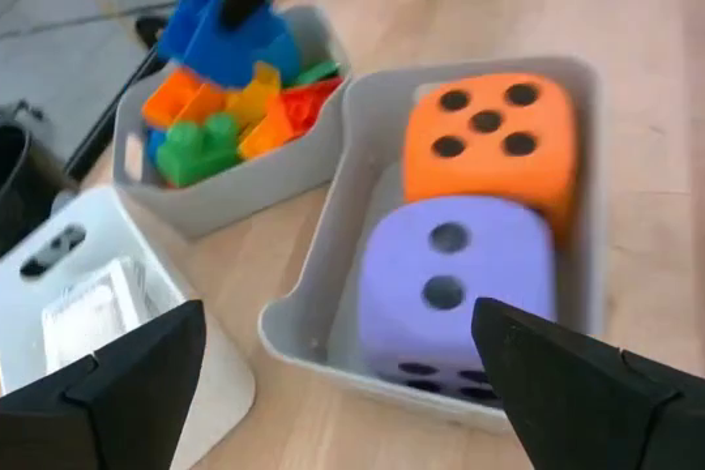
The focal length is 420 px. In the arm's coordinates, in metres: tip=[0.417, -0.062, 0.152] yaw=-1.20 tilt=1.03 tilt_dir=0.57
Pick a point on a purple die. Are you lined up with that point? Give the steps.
Purple die: at (458, 294)
Where the gripper would land if lowered straight down: (404, 439)
Error right in the image ≈ 0.038 m
Error up in the image ≈ 0.036 m
Image right, in the arm's axes = (cos(yaw), sin(yaw)) = (cos(-1.20), sin(-1.20)) = (0.362, -0.932)
Image up, in the arm's axes = (-sin(yaw), cos(yaw)) = (0.932, 0.362)
Move = error right · image right + error up · image up = 0.038 · (0.362, -0.932) + 0.036 · (0.932, 0.362) = (0.047, -0.022) m
New position = tip + move = (0.417, -0.062) + (0.047, -0.022) = (0.464, -0.084) m
Length of the move = √(0.047² + (-0.022)²) = 0.052 m
Lined up (within 0.02 m)? 0.052 ≥ 0.02, so no
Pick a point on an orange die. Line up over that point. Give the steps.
Orange die: at (487, 131)
Where the gripper would land if lowered straight down: (404, 439)
Error right in the image ≈ 0.070 m
Error up in the image ≈ 0.122 m
Image right, in the arm's axes = (cos(yaw), sin(yaw)) = (cos(-1.20), sin(-1.20)) = (0.362, -0.932)
Image up, in the arm's axes = (-sin(yaw), cos(yaw)) = (0.932, 0.362)
Move = error right · image right + error up · image up = 0.070 · (0.362, -0.932) + 0.122 · (0.932, 0.362) = (0.139, -0.021) m
New position = tip + move = (0.417, -0.062) + (0.139, -0.021) = (0.556, -0.083) m
Length of the move = √(0.139² + (-0.021)²) = 0.141 m
Lined up already (within 0.02 m)? 0.141 ≥ 0.02, so no
